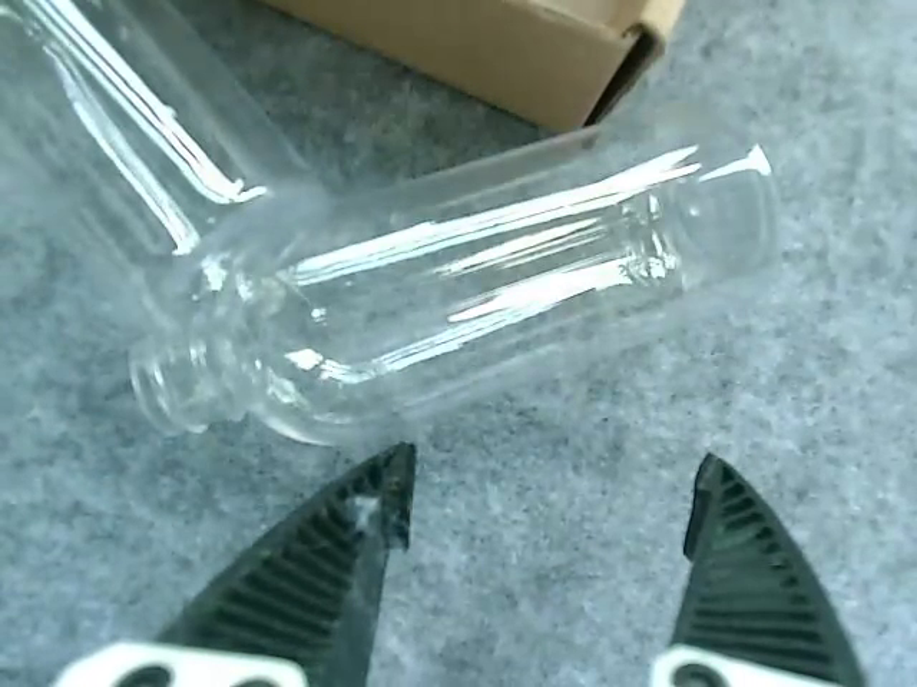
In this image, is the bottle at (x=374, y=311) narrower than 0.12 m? Yes
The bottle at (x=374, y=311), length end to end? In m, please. 0.141 m
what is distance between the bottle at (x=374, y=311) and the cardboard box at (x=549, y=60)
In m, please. 0.058 m
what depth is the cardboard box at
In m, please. 0.117 m
